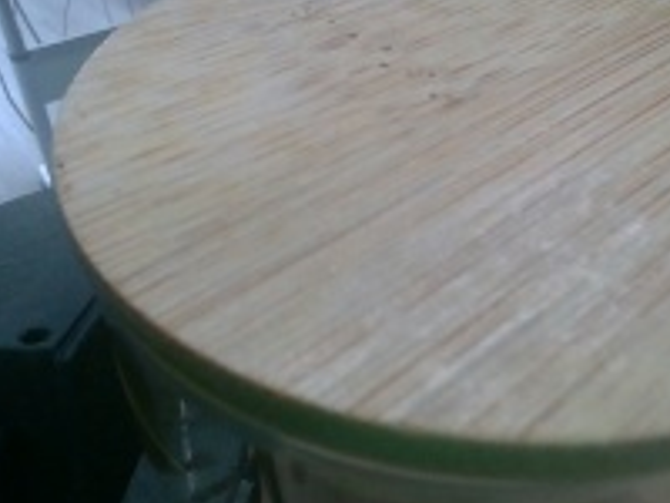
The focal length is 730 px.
- lens-to-surface at (45,457) distance: 7.2 centimetres
- distance from the surface at (21,159) to the surface at (25,367): 222.3 centimetres
- the surface at (11,293)-the surface at (25,367) closer to camera: the surface at (25,367)
- Distance (the surface at (45,457), the surface at (11,293)): 16.4 centimetres
- sensor-to-surface at (21,159) distance: 209.6 centimetres
- the surface at (8,404) depth (from camera): 7.1 centimetres
